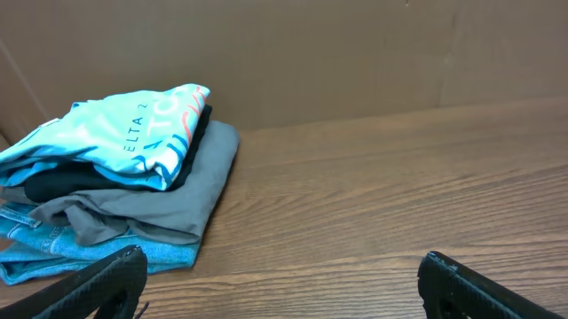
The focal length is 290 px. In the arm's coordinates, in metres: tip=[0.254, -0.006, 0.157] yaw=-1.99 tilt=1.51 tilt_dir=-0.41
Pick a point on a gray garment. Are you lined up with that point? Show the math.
Gray garment: pixel (164, 215)
Going straight down, the gripper lands: below the image
Offset right in the image ≈ -0.140 m
Offset up in the image ≈ 0.173 m
Image right, in the arm's axes = (cos(yaw), sin(yaw)) = (cos(-1.99), sin(-1.99)) = (-0.407, -0.913)
Image up, in the arm's axes = (-sin(yaw), cos(yaw)) = (0.913, -0.407)
Move = offset right · image right + offset up · image up = -0.140 · (-0.407, -0.913) + 0.173 · (0.913, -0.407) = (0.215, 0.057) m
Target = tip + move = (0.254, -0.006) + (0.215, 0.057) = (0.469, 0.051) m
Distance to move = √(0.215² + 0.057²) = 0.222 m
Lined up (within 0.02 m)? 0.222 ≥ 0.02, so no
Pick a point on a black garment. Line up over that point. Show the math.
Black garment: pixel (75, 176)
Going straight down, the gripper lands: below the image
Offset right in the image ≈ -0.240 m
Offset up in the image ≈ 0.200 m
Image right, in the arm's axes = (cos(yaw), sin(yaw)) = (cos(-1.99), sin(-1.99)) = (-0.407, -0.913)
Image up, in the arm's axes = (-sin(yaw), cos(yaw)) = (0.913, -0.407)
Move = offset right · image right + offset up · image up = -0.240 · (-0.407, -0.913) + 0.200 · (0.913, -0.407) = (0.280, 0.138) m
Target = tip + move = (0.254, -0.006) + (0.280, 0.138) = (0.534, 0.132) m
Distance to move = √(0.280² + 0.138²) = 0.312 m
Lined up to begin with (within 0.02 m)? 0.312 ≥ 0.02, so no
